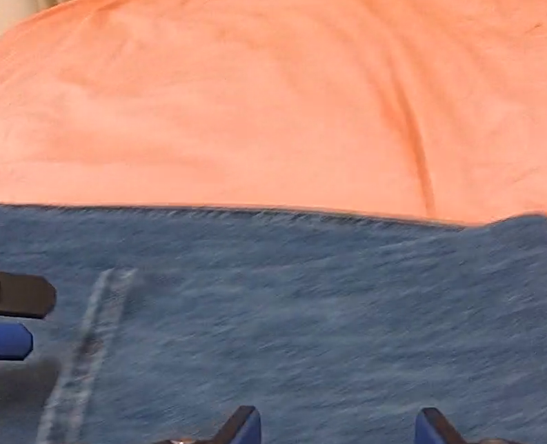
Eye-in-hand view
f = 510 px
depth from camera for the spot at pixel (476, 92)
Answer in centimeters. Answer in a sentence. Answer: The camera is separated from the spot at pixel (476, 92) by 42.0 cm.
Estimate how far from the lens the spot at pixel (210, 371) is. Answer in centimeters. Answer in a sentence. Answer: The spot at pixel (210, 371) is at a depth of 25.2 cm.
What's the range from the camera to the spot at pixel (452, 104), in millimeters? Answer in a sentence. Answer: The depth of the spot at pixel (452, 104) is 410 mm.
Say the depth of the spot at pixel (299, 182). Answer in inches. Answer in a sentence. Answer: Looking through the camera, the spot at pixel (299, 182) is about 14.6 in away.
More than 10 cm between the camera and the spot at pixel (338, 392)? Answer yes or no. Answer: Yes.
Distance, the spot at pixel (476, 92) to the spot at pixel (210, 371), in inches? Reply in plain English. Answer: Straight-line distance, the spot at pixel (476, 92) to the spot at pixel (210, 371): 12.9 in.
